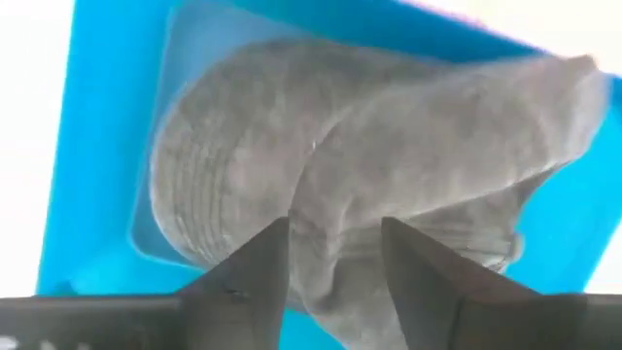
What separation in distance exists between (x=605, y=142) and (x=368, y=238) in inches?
5.21

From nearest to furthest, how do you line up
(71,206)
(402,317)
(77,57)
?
(402,317) < (77,57) < (71,206)

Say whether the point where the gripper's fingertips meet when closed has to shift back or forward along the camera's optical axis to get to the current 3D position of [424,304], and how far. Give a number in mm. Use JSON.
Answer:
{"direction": "back", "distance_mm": 34}

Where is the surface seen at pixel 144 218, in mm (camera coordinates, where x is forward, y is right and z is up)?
(199, -105, -26)

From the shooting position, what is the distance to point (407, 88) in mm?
135

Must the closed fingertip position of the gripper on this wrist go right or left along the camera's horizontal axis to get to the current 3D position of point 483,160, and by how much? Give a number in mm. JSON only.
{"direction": "right", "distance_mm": 59}

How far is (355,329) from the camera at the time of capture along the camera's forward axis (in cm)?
13.5

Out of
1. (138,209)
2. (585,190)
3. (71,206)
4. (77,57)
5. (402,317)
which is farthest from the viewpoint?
(138,209)

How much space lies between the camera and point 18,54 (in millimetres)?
185

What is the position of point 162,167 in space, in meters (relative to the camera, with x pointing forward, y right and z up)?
(0.181, -0.084, 0.005)

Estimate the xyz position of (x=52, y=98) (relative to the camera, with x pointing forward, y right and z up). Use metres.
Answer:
(0.192, -0.158, 0.048)

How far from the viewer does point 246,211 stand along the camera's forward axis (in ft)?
0.551

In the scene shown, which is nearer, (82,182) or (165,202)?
(82,182)

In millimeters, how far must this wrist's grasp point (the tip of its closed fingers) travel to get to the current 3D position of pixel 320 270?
33

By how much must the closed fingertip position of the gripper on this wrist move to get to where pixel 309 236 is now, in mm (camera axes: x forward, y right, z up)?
(27, -10, -7)

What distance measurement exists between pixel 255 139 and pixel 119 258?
0.364ft

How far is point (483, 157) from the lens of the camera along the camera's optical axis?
0.410 ft

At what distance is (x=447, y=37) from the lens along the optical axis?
143mm

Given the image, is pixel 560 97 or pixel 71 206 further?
pixel 71 206

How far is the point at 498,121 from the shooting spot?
0.405 ft

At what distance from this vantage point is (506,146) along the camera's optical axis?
124 mm

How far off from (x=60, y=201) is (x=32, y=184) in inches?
3.83

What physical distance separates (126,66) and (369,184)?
129 mm

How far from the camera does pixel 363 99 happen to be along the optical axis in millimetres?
142

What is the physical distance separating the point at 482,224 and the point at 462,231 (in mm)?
10

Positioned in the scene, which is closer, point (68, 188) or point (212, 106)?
point (68, 188)

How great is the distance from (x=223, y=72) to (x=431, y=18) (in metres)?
0.104
